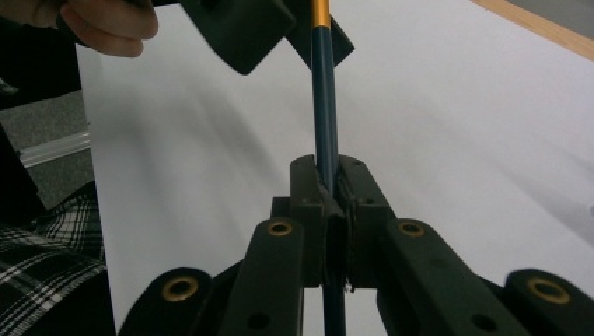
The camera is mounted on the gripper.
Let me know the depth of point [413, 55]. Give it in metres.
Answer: Close to 0.340 metres.
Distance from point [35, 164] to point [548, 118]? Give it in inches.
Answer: It's about 59.6 inches.
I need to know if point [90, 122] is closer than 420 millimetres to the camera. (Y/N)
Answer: Y
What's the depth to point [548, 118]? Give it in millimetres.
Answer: Somewhere near 277 millimetres.
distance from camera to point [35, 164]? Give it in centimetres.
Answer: Estimated at 115.8 centimetres.
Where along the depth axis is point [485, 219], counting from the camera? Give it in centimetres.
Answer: Maybe 21.2 centimetres.
